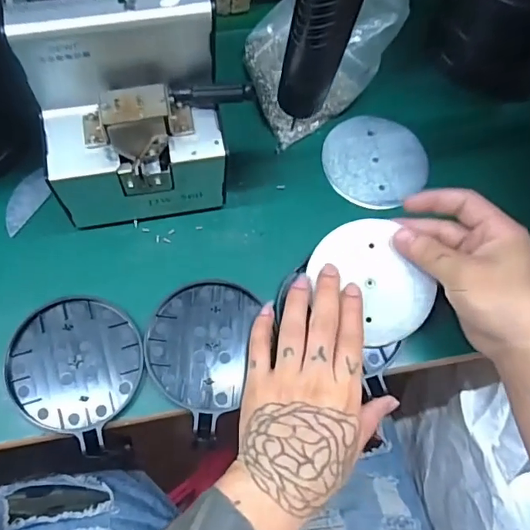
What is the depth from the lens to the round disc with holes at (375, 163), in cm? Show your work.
Opposite edges: (322, 163), (429, 163)
Real size across the view: about 9.5 cm
Size in pixels = 429 - 322 = 107 px
Focal length: about 470 px
Distance = focal length * real size / size in pixels = 470 * 9.5 / 107 = 41.7 cm
